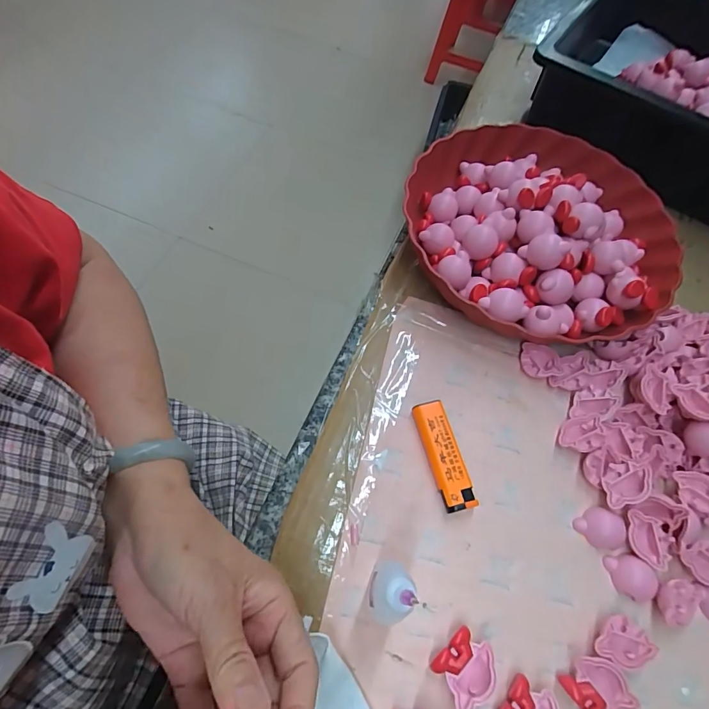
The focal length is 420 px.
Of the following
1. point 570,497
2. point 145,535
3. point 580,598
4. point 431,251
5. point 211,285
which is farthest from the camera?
point 211,285

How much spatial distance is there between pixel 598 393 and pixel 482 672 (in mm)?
219

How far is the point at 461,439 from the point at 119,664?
262 mm

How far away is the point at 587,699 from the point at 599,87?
50.7cm

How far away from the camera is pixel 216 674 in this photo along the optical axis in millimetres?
186

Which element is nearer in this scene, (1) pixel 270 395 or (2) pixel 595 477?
(2) pixel 595 477

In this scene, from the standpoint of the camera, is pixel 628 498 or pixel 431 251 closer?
pixel 628 498

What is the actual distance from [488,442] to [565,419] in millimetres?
70

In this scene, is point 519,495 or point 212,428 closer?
point 519,495

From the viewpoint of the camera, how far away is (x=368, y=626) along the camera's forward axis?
0.263 metres

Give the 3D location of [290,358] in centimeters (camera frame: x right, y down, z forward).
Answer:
(-24.3, 1.3, 159.8)

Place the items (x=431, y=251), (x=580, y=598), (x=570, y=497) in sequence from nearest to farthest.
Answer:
1. (x=580, y=598)
2. (x=570, y=497)
3. (x=431, y=251)

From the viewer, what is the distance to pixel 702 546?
29.2 centimetres

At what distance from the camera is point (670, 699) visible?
0.263 meters

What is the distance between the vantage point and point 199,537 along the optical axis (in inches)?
8.76

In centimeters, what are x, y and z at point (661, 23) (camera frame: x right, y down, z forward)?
(45.3, -48.9, 62.0)

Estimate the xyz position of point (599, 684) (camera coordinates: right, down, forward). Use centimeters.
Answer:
(14.7, 19.7, 25.1)

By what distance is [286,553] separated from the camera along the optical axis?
0.279 meters

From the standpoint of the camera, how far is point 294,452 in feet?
1.036

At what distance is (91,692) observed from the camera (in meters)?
0.229

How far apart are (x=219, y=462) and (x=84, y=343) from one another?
6.58 inches

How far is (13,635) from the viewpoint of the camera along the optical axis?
0.553 ft

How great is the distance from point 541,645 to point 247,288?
1385 millimetres
